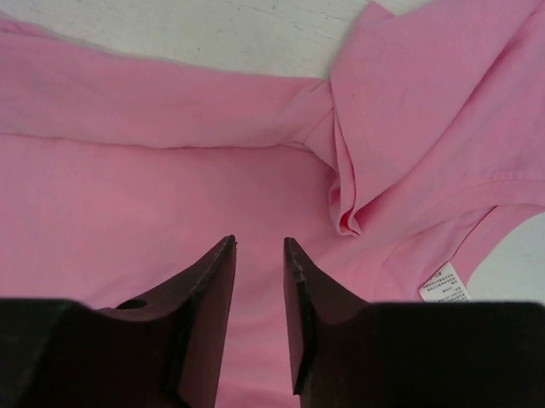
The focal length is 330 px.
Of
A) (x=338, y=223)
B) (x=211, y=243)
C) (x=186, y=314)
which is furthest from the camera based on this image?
(x=211, y=243)

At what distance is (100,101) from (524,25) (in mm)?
306

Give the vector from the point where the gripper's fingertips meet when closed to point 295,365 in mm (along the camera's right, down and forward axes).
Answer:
(13, 32, -46)

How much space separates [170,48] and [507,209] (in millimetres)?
276

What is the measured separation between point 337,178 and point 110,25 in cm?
20.5

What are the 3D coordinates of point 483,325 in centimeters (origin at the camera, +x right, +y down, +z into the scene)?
(2.1, 1.2, 3.3)

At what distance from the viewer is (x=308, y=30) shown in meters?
0.236

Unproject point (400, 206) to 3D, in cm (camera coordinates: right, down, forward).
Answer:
(8.6, -0.1, 22.4)

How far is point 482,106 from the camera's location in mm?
220

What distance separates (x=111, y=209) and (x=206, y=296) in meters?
0.216

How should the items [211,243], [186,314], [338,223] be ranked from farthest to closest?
[211,243] > [338,223] > [186,314]

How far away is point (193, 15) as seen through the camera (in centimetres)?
24.1

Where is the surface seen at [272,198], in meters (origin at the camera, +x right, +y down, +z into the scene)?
(-0.001, -0.008, 0.259)

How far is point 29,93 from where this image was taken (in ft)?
0.860

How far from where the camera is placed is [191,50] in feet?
0.806

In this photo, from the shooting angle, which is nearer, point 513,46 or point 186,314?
point 186,314

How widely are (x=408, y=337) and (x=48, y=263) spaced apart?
13.05 inches

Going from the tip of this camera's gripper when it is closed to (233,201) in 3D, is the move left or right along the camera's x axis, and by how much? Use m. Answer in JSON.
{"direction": "left", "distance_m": 0.024}

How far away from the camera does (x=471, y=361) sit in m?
0.031

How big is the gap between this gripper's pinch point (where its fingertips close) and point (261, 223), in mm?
114

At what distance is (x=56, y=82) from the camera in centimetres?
25.8

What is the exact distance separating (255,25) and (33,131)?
7.76 inches

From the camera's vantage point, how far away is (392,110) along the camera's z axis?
0.213 m

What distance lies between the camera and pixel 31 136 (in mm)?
269

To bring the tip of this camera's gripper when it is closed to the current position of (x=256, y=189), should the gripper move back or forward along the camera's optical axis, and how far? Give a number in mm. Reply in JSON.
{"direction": "forward", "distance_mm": 110}

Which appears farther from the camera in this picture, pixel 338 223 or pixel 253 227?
pixel 253 227

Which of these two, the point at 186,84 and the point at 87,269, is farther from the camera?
the point at 87,269
